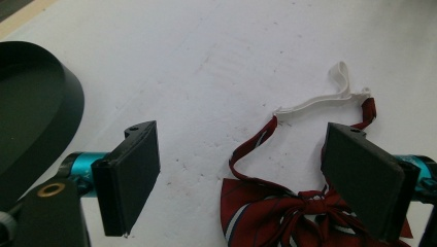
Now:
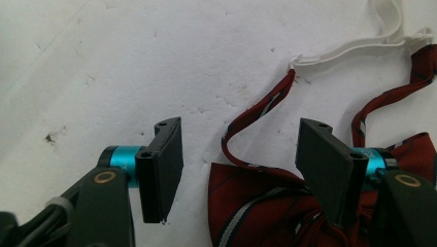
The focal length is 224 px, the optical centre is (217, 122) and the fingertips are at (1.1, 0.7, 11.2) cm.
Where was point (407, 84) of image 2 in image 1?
[361, 122]
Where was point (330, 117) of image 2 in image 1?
[306, 148]
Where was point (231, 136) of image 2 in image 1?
[236, 160]
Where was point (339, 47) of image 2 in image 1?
[306, 101]
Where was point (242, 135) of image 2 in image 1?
[244, 161]
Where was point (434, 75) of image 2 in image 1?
[373, 117]
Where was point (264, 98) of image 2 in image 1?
[256, 134]
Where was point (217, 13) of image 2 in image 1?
[227, 84]
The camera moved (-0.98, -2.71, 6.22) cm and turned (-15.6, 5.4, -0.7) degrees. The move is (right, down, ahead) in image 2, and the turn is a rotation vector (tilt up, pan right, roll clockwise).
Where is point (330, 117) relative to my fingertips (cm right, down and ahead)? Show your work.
Same point in image 1: (306, 148)
Lens distortion: small
With the camera's turn undone = (306, 148) rotated by (15.6, -5.4, 0.7) degrees = (283, 88)
Parallax in x = 283 - 330 = -47 px
Pixels from centre = 283 - 217 = 66 px
Depth = (focal length * move right - pixels from centre * move ahead) / parallax = (224 * (-0.98) - 66 * 6.22) / (-47) = (-219.52 - 410.52) / (-47) = -630.04 / (-47) = 13.4 cm
Right of the camera = (x - centre x) * depth / focal length = (330 - 217) * 13.4 / 224 = 6.8 cm
Down from the camera = (y - centre y) * depth / focal length = (117 - 122) * 13.4 / 224 = -0.3 cm
Offset = (right, down, depth) - fingertips = (6.8, -0.3, 13.4) - (1.1, 0.7, 11.2) = (5.7, -1.0, 2.2) cm
Would the fingertips close on that exact spot? no
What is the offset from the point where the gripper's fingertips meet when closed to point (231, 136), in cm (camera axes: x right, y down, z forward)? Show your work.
Same point in image 1: (236, 160)
Lens distortion: small
With the camera's turn undone = (236, 160) rotated by (15.6, -5.4, 0.7) degrees = (215, 99)
Parallax in y = 99 - 136 = -37 px
Pixels from centre = 99 - 122 = -23 px
Depth = (focal length * move down - pixels from centre * move ahead) / parallax = (224 * (-2.71) - (-23) * 6.22) / (-37) = (-607.04 - (-143.06)) / (-37) = -463.98 / (-37) = 12.5 cm
Right of the camera = (x - centre x) * depth / focal length = (231 - 217) * 12.5 / 224 = 0.8 cm
Down from the camera = (y - centre y) * depth / focal length = (136 - 122) * 12.5 / 224 = 0.8 cm
Offset = (right, down, depth) - fingertips = (0.8, 0.8, 12.5) - (1.1, 0.7, 11.2) = (-0.3, 0.1, 1.3) cm
Would the fingertips close on that exact spot? maybe
